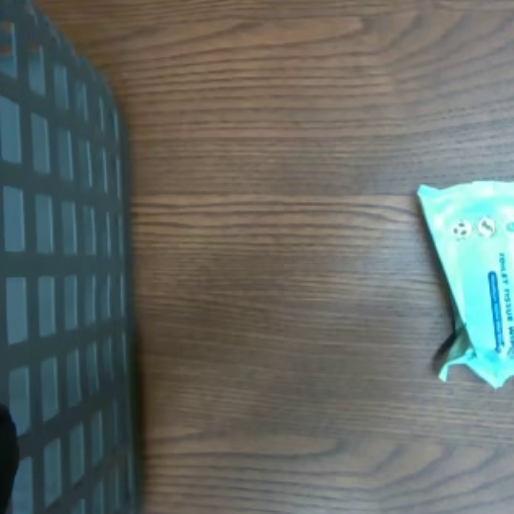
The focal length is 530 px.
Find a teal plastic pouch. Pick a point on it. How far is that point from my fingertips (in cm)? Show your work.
Where the fingertips would meet: pixel (280, 434), depth ~ 9.5 cm
Teal plastic pouch: pixel (488, 217), depth ~ 32.6 cm
Ahead = object depth - fingertip depth = 32.6 - 9.5 = 23.1 cm
Right of the fingertips ~ 12.6 cm
Down from the fingertips ~ -5.2 cm
Straight-line distance = sqrt(ahead**2 + right**2 + down**2) = sqrt(23.1**2 + 12.6**2 + (-5.2)**2) = 26.8 cm
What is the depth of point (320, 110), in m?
0.361
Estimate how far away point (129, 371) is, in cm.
35.5
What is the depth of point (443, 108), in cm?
34.9
